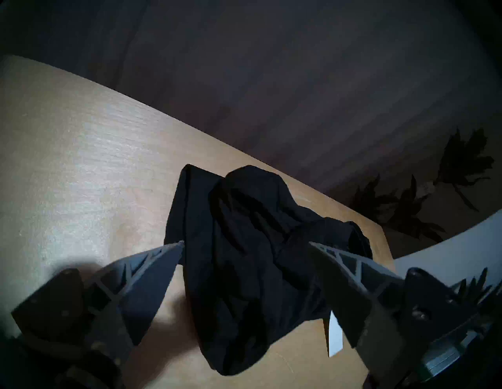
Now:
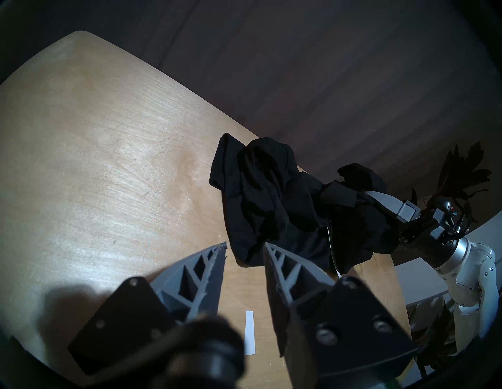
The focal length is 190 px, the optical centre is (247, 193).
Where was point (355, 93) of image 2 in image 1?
[353, 75]
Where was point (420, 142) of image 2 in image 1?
[421, 127]
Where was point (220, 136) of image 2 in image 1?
[180, 170]
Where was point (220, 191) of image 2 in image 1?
[180, 267]
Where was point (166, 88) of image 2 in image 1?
[99, 109]
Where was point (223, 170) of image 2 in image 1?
[183, 231]
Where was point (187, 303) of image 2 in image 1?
on the gripper
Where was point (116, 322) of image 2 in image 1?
on the gripper
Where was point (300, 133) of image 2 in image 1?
[292, 121]
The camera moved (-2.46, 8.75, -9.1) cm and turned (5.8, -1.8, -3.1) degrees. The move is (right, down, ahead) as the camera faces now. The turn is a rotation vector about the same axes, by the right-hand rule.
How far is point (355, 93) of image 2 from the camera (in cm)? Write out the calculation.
Same point in image 1: (353, 75)
Lens distortion: too large to triangulate
Estimated depth ~ 85.9 cm
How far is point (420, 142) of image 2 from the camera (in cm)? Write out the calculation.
Same point in image 1: (421, 127)
Lens distortion: too large to triangulate
Estimated depth ~ 104.9 cm
